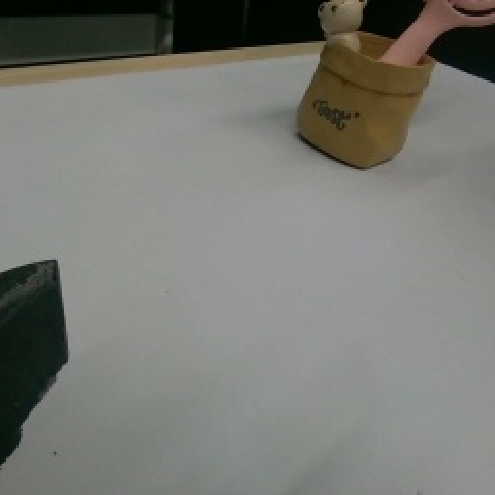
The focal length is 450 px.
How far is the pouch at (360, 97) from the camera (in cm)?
32.3
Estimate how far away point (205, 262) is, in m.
0.225
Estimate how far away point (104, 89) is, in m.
0.375
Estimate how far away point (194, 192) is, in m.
0.273
